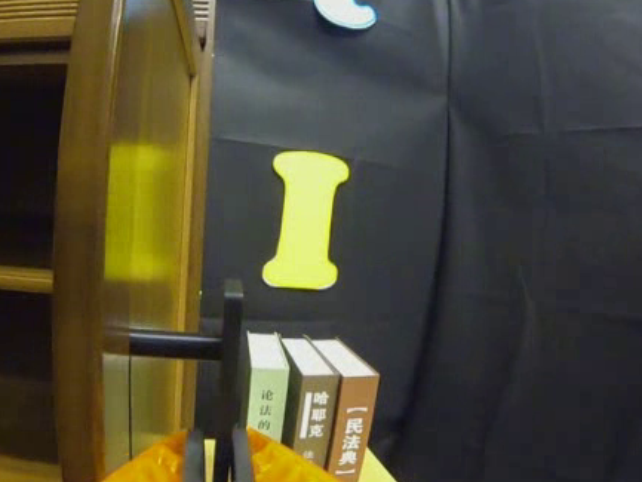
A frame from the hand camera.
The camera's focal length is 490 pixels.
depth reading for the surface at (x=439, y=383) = 1.062 meters
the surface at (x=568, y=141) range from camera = 0.835 meters
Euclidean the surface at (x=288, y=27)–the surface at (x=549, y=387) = 0.994 meters
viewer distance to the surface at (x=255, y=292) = 0.977 meters
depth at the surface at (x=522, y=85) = 0.930 meters
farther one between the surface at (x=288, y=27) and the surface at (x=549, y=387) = The surface at (x=288, y=27)
